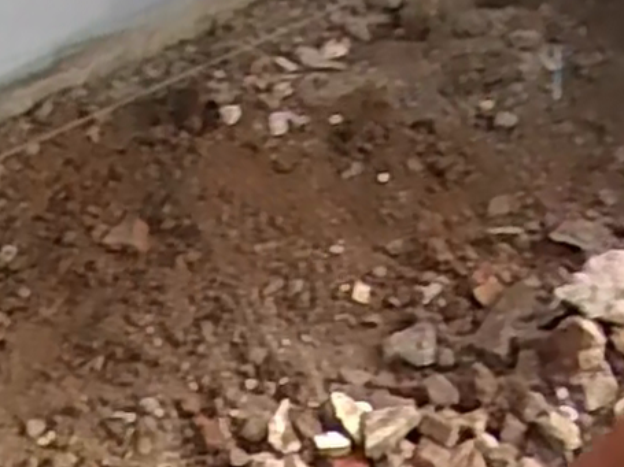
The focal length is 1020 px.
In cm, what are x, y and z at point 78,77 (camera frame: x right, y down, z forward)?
(-41.1, -27.5, 178.6)

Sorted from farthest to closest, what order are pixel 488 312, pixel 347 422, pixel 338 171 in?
pixel 338 171
pixel 488 312
pixel 347 422

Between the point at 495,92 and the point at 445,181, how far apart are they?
25.2 cm

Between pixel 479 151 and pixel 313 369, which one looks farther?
pixel 479 151

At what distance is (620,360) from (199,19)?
1008mm

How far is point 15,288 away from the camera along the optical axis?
61.39 inches

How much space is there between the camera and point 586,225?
169.5 centimetres

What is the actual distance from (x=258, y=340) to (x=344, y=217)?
29.7 cm

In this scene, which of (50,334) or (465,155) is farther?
(465,155)

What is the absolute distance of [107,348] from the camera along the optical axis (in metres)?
1.50

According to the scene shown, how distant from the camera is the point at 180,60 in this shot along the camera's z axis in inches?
74.96

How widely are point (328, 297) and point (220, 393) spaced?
9.58 inches

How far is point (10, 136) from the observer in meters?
1.71

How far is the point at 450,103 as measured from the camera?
1.93m

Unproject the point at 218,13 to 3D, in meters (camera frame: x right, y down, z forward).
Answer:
(-0.181, -0.421, 1.972)

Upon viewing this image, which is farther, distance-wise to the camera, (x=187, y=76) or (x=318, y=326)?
(x=187, y=76)

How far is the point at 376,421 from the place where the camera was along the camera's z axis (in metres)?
1.37

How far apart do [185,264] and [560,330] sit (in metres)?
0.58

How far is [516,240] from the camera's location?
5.569ft

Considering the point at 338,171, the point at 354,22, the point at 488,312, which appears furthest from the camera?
the point at 354,22

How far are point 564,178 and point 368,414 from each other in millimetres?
666

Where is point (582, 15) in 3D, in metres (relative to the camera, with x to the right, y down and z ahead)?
(0.546, -0.442, 2.171)

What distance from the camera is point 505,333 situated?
1449mm
